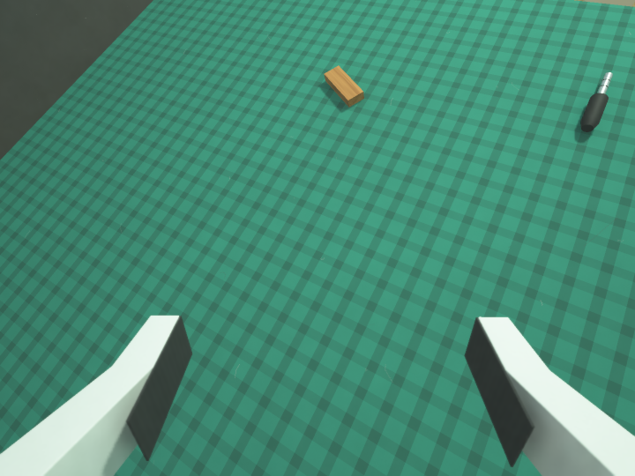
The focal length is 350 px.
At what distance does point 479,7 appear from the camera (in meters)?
0.379

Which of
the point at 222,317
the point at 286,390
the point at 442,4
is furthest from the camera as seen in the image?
the point at 442,4

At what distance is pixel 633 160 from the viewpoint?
275 millimetres

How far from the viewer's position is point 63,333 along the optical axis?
0.309m

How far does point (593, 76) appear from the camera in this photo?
31.4cm

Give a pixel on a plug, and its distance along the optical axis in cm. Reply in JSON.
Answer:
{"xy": [596, 105], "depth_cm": 28.7}

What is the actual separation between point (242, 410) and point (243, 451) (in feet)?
0.085

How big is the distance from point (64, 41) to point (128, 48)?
187 mm

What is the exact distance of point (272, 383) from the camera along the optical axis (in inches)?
10.11

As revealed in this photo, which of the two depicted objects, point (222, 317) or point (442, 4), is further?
point (442, 4)

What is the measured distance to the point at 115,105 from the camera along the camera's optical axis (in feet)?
1.411

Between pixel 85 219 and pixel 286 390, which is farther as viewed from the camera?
pixel 85 219

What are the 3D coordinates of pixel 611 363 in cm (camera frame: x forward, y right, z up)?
(22.2, 18.8, -8.0)

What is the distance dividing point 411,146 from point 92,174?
344mm

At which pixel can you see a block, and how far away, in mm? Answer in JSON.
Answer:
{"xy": [344, 85], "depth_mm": 356}

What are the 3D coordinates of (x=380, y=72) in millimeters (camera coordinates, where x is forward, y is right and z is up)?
(367, 66, 174)

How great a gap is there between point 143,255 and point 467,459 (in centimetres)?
30.6

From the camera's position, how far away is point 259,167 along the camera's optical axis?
0.345 meters

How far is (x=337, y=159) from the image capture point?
33.0 centimetres
